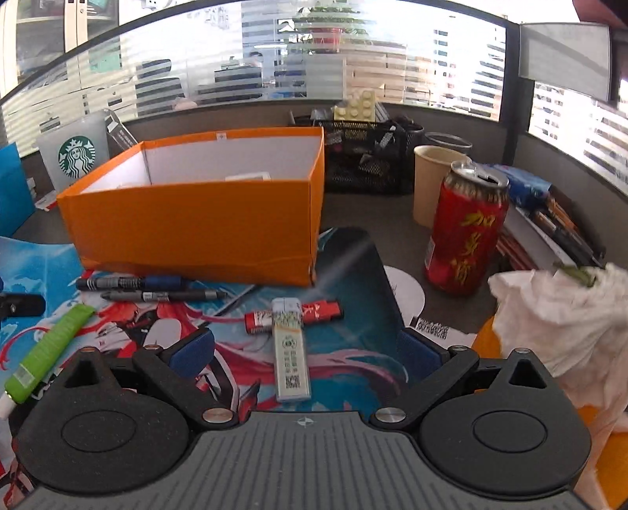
[request] What is the true 3D distance from the white case @ (x=289, y=350) to the orange box @ (x=196, y=220)? Round it. Tell me briefly.
[reply] From the white case @ (x=289, y=350) to the orange box @ (x=196, y=220) it is 5 inches.
[request] What is the true 3D distance from the spot at pixel (x=366, y=309) to the spot at pixel (x=356, y=18)? Round it. Tell me briefly.
[reply] From the spot at pixel (x=366, y=309) to the spot at pixel (x=356, y=18) it is 18 inches.
[request] What is the true 3D distance from the spot at pixel (x=144, y=360) to the spot at pixel (x=183, y=145)? Round it. Tell me briefly.
[reply] From the spot at pixel (x=144, y=360) to the spot at pixel (x=183, y=145) it is 16 inches.
[request] What is the true 3D distance from the spot at pixel (x=382, y=187) to the spot at pixel (x=77, y=314)? Round it. Tell me briefly.
[reply] From the spot at pixel (x=382, y=187) to the spot at pixel (x=77, y=314) it is 17 inches.
[request] In terms of distance from the camera, does the orange box @ (x=196, y=220) exceed the spot at pixel (x=356, y=18)?
[reply] No.
[request] distance from camera to the spot at pixel (x=382, y=187)? Round it. Tell me briefly.
[reply] The spot at pixel (x=382, y=187) is at a depth of 17 inches.
